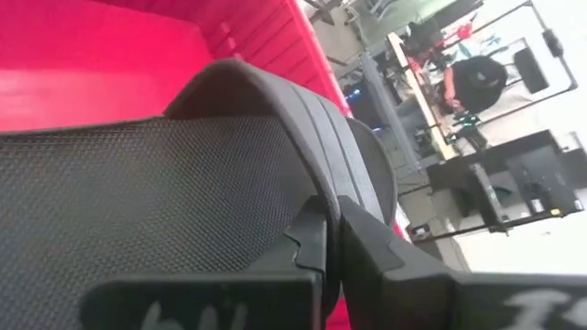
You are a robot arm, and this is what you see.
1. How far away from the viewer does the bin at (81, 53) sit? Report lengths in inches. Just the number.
15.9
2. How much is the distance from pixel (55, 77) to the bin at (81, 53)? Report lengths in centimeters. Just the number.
5.5
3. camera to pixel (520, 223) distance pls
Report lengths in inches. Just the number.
95.1
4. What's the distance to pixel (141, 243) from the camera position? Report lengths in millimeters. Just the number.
111
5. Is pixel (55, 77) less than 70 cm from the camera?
Yes.
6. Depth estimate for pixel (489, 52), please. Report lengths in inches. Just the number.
119.8
